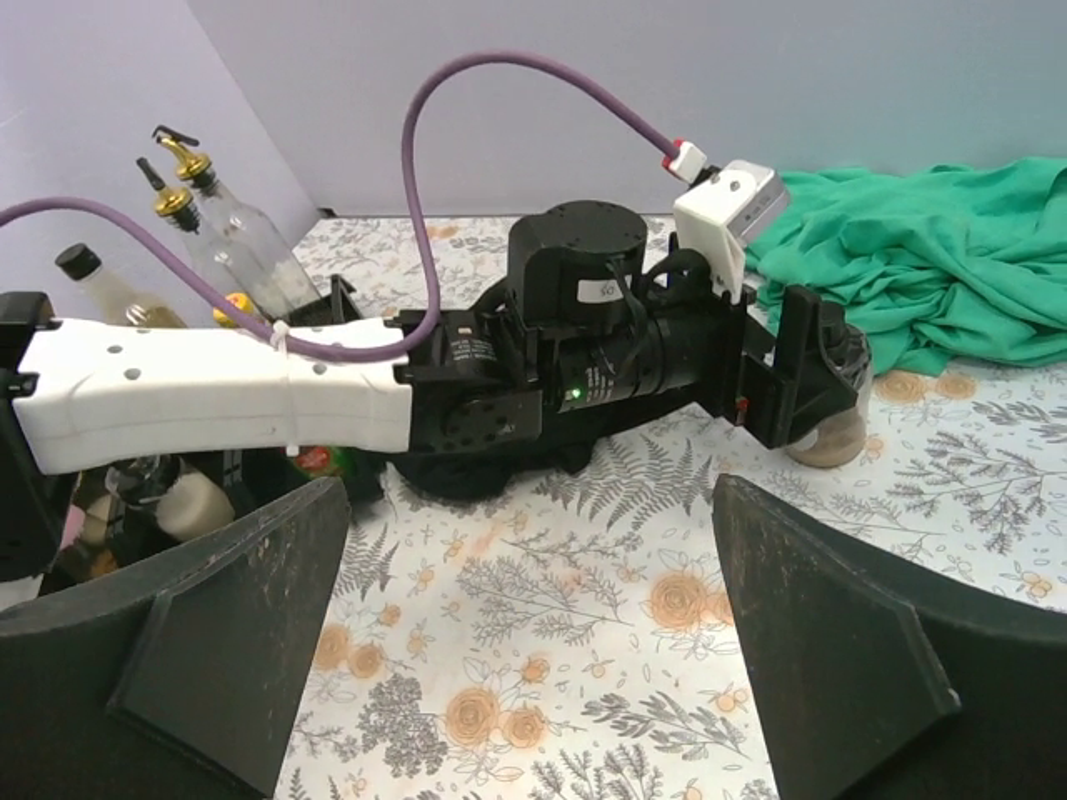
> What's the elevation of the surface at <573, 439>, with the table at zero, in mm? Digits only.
33
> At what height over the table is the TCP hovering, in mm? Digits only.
348
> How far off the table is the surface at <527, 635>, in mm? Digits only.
0
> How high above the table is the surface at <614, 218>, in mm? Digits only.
272
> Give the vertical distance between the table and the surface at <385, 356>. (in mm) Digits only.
259
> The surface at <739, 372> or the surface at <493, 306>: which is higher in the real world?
surface at <493, 306>
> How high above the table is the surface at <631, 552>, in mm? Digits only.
0
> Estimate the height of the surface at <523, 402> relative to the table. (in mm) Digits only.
208
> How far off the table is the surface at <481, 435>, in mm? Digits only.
198
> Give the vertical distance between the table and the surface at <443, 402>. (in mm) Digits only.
228
